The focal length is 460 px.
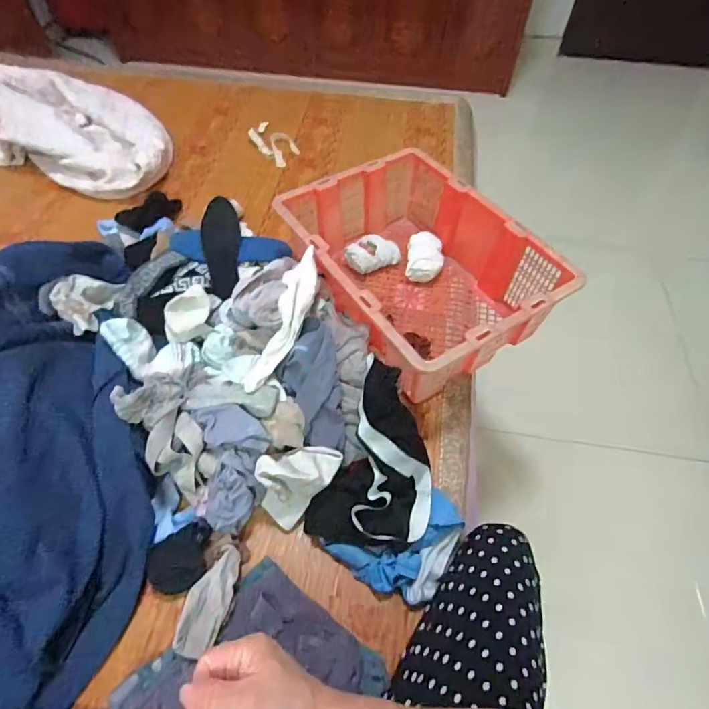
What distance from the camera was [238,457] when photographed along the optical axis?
62.5cm

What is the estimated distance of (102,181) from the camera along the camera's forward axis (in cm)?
108.3

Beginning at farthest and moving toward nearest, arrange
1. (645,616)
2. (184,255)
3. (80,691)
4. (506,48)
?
(506,48), (645,616), (184,255), (80,691)

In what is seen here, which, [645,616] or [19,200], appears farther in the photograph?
[645,616]

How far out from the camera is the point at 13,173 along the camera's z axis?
3.733ft

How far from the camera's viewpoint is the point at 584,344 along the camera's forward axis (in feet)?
5.083

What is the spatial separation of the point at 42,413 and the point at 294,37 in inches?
85.73

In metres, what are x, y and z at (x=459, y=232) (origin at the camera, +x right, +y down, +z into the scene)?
(0.210, -0.243, 0.917)

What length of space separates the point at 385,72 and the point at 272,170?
1.357 metres

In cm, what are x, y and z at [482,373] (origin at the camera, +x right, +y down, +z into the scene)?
(52.6, 7.8, 189.1)

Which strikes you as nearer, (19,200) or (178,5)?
(19,200)

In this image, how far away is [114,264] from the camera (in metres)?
0.890

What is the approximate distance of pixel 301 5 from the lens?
2032mm

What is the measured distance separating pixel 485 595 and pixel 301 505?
265 millimetres

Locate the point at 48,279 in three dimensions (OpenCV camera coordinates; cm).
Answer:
(-49.8, -12.2, 74.9)

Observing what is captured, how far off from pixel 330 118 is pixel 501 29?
1109 mm

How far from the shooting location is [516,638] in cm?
53.1

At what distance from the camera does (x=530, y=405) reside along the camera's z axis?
68.24 inches

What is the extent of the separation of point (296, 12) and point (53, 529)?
2.301 m

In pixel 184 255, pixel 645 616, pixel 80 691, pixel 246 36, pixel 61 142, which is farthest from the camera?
pixel 246 36

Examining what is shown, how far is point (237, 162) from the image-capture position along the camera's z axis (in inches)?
45.69

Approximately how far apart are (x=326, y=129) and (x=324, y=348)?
837 millimetres

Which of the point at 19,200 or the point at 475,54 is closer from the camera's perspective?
the point at 19,200
